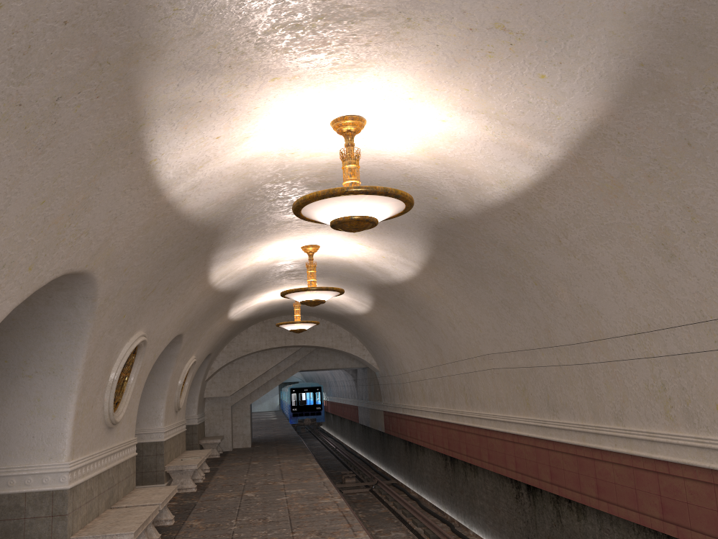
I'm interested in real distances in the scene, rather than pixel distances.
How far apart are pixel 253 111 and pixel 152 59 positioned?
4.35 feet

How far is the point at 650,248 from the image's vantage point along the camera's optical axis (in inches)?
206

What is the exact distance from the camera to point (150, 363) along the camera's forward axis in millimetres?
9670

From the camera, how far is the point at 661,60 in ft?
12.2

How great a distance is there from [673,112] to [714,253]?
1225 mm

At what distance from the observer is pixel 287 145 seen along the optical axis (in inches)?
224

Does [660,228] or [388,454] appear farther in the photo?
[388,454]

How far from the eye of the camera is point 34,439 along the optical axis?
629 centimetres

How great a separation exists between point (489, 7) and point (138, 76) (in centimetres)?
207

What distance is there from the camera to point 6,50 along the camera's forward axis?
2.69m

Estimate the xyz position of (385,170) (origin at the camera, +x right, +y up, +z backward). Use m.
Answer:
(0.28, 1.02, -6.59)

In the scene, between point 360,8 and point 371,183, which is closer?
point 360,8

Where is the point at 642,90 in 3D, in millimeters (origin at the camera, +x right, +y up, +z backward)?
(1776, 1124, -4014)

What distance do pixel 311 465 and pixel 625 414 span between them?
32.8 ft

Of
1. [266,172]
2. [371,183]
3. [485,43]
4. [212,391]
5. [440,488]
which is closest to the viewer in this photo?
[485,43]

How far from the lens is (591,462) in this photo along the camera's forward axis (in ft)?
23.9

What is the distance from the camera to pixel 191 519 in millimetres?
9372

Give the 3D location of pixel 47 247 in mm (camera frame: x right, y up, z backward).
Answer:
(-2105, 146, -4295)

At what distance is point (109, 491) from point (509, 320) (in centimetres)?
556

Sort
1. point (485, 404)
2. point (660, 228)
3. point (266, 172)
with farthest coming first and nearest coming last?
1. point (485, 404)
2. point (266, 172)
3. point (660, 228)

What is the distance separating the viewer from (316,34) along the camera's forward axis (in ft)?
13.0

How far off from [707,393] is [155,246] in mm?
5156

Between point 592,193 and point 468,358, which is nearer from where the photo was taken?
point 592,193
